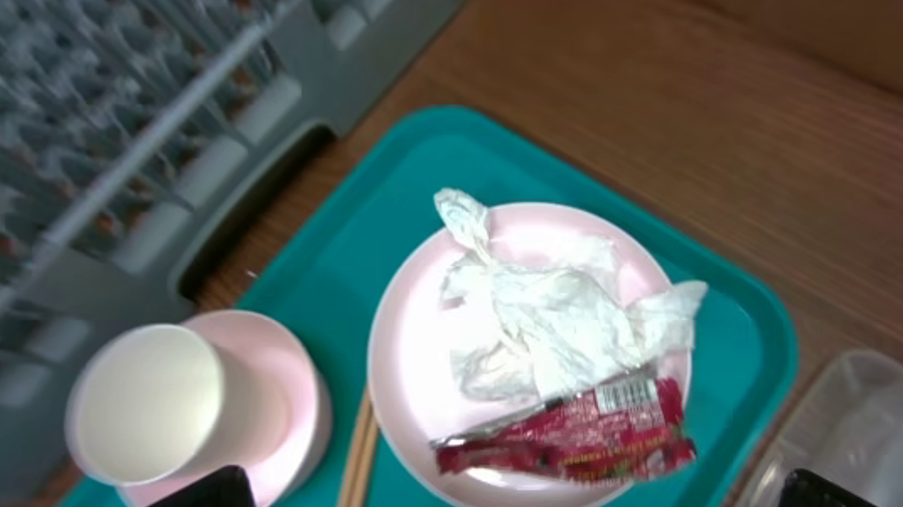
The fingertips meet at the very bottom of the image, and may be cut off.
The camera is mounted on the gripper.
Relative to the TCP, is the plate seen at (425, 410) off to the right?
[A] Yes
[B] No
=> [B]
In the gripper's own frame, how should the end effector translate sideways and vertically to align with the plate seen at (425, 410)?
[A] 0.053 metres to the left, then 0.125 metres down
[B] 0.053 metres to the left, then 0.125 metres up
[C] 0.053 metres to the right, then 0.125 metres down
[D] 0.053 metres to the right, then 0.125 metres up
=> [A]
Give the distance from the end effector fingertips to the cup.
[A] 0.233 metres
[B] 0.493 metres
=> [A]
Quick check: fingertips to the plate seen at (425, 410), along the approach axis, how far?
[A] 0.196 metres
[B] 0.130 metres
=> [A]
